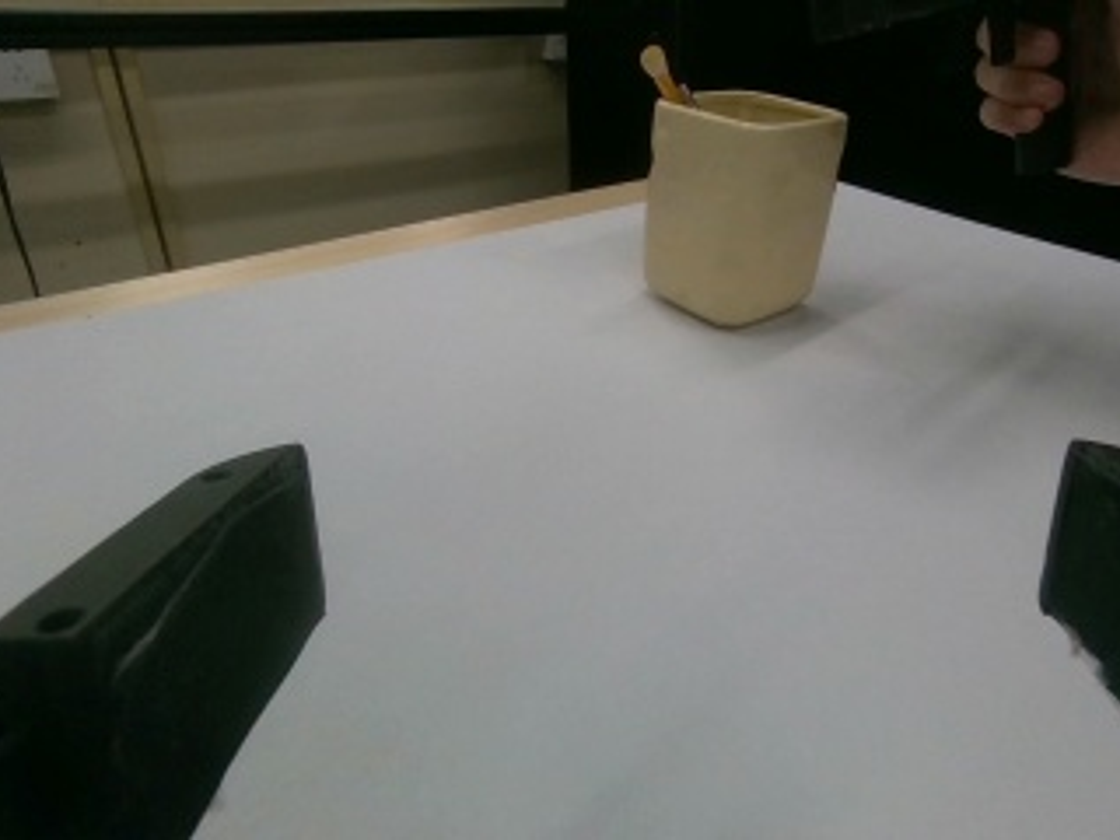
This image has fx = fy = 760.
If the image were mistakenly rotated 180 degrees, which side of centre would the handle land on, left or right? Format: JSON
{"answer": "left"}
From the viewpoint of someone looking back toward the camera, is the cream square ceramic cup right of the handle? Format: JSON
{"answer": "yes"}
